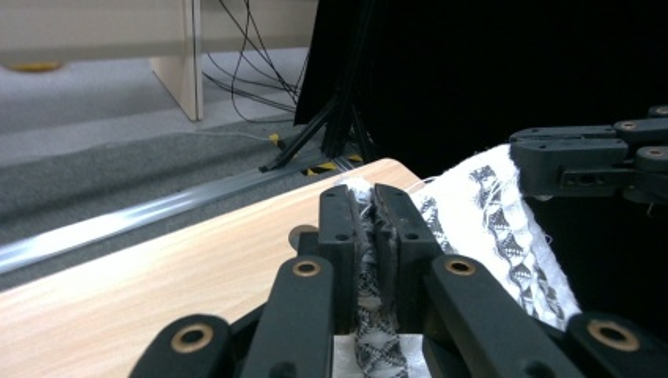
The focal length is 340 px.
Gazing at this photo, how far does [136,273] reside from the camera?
35.4cm

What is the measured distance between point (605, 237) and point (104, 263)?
0.991m

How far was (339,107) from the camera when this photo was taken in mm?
1408

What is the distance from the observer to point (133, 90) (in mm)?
1652

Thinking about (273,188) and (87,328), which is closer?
(87,328)

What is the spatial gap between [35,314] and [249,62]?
1958 millimetres

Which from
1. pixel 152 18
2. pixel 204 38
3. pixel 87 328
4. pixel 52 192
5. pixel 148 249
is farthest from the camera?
pixel 204 38

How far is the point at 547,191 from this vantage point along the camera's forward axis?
0.484 feet

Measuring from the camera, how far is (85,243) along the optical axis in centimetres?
102.5

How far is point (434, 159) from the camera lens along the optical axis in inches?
48.38

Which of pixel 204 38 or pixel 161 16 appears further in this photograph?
pixel 204 38

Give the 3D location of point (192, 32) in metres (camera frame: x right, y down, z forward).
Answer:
(-0.550, -0.612, 1.324)

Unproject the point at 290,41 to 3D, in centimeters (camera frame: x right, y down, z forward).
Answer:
(-20.1, -68.2, 157.5)

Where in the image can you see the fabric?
[364,237]

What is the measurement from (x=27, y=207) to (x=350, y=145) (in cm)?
124.5

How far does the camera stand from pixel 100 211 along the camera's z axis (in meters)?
1.122

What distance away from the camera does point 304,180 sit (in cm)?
147.9

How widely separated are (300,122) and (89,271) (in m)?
1.237
